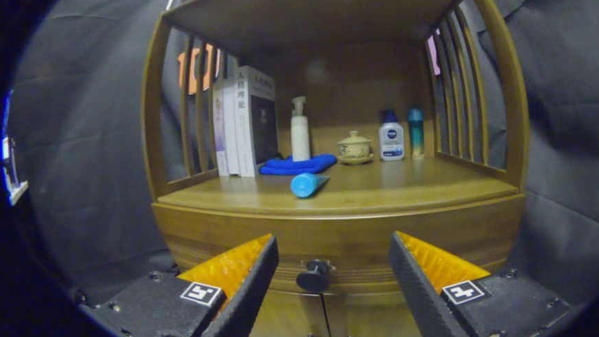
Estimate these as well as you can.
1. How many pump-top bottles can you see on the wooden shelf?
Just one.
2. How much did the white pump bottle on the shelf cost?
I can't tell its price from what I see.
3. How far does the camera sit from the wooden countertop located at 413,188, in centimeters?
27.9 centimetres
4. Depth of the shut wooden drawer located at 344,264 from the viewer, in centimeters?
24.2 centimetres
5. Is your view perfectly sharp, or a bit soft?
A bit soft.
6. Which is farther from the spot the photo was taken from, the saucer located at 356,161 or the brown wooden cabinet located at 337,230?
The saucer
